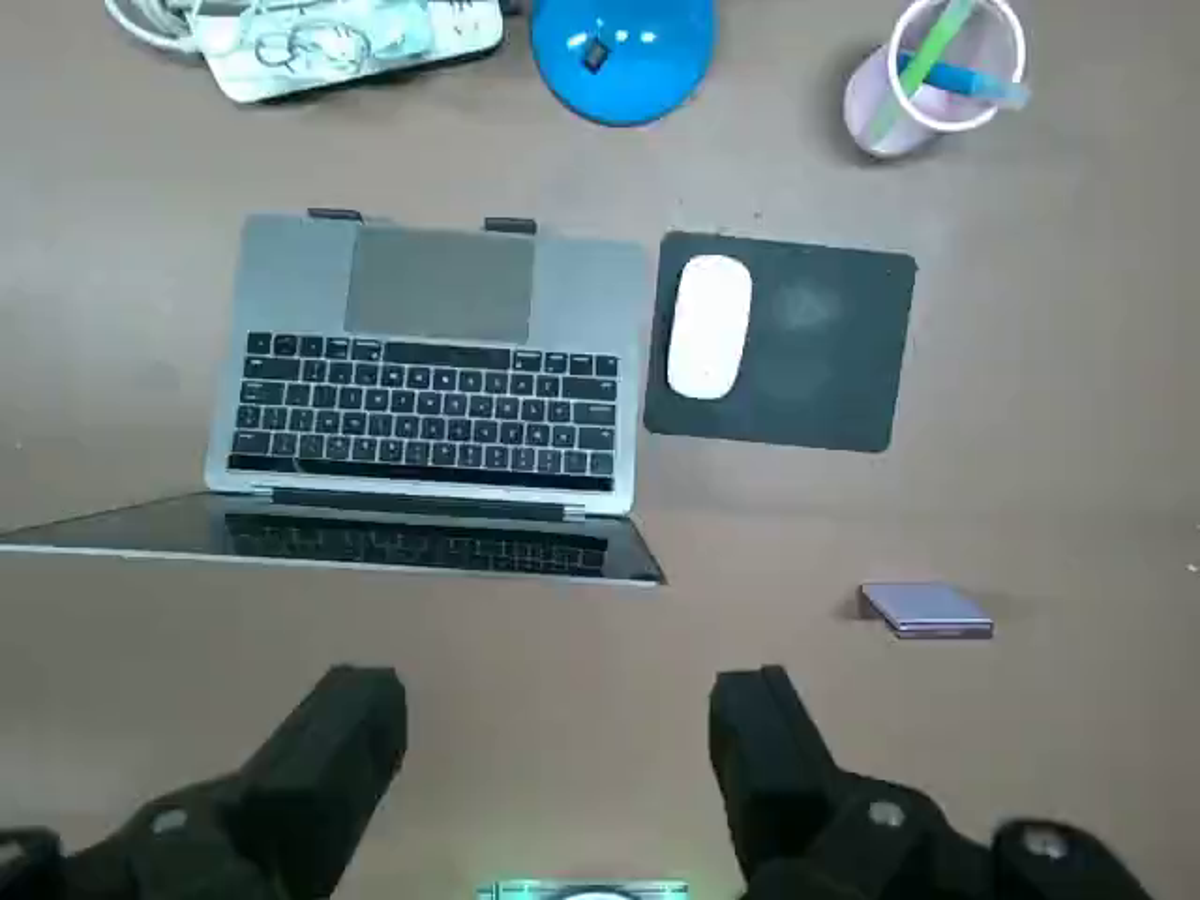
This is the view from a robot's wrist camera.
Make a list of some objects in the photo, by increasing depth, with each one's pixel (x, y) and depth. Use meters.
blue marker: [964, 81]; 0.483 m
white pen holder: [992, 40]; 0.484 m
green pen: [884, 120]; 0.517 m
silver laptop: [390, 394]; 0.528 m
blue lamp base: [612, 62]; 0.548 m
white computer mouse: [711, 323]; 0.565 m
black mouse pad: [825, 347]; 0.593 m

